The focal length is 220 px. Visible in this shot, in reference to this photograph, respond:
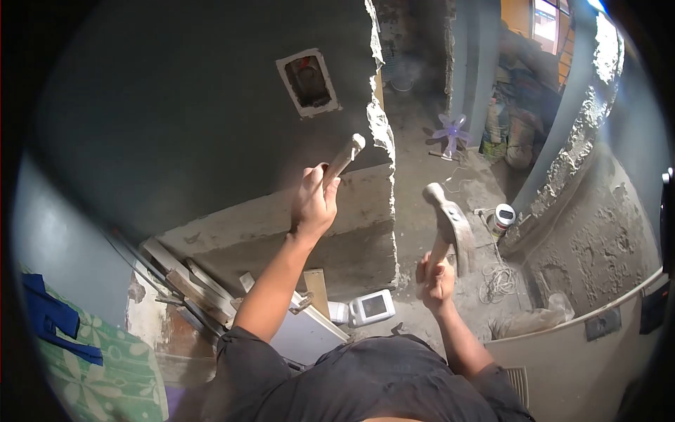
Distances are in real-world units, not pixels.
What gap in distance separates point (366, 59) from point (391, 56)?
3.27 metres

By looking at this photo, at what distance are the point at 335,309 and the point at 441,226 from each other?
124.1cm

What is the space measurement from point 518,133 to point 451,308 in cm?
224.1

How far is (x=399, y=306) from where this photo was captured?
1462 mm

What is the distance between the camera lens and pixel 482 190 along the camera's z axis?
5.639ft

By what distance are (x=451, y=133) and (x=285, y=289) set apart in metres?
2.07

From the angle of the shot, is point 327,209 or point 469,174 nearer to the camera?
point 327,209

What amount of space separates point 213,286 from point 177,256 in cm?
22.9

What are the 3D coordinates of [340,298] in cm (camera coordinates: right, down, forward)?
(-6.0, 54.5, 150.7)

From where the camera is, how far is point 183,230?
570 millimetres

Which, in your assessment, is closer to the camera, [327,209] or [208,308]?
[327,209]

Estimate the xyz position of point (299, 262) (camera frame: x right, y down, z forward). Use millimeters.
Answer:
(-88, 70, 382)

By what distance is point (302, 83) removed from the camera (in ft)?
1.03

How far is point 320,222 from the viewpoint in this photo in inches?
14.86

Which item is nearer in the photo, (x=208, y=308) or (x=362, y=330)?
(x=208, y=308)

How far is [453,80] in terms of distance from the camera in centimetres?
148.3

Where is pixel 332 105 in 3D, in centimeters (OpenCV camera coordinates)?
(-2.6, -19.0, 31.0)

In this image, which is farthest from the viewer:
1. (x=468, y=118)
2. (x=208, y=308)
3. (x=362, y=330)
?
(x=468, y=118)

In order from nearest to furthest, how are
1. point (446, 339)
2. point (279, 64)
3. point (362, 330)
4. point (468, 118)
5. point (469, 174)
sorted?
point (279, 64), point (446, 339), point (362, 330), point (468, 118), point (469, 174)

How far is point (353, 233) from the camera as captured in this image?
69.4cm

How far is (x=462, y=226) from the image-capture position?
0.795ft

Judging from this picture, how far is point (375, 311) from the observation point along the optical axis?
1.35 metres

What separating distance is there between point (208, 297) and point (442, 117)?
229.3cm
